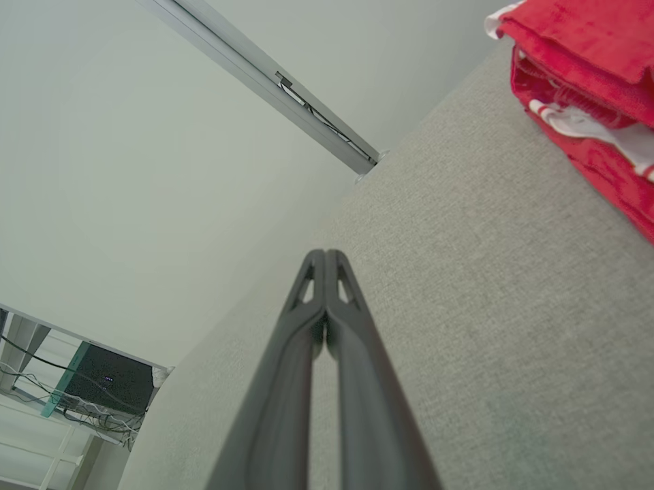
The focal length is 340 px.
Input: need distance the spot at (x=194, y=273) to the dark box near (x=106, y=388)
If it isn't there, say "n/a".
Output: 1298 mm
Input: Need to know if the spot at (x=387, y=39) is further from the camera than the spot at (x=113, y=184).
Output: no
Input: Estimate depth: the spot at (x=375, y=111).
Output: 640 mm
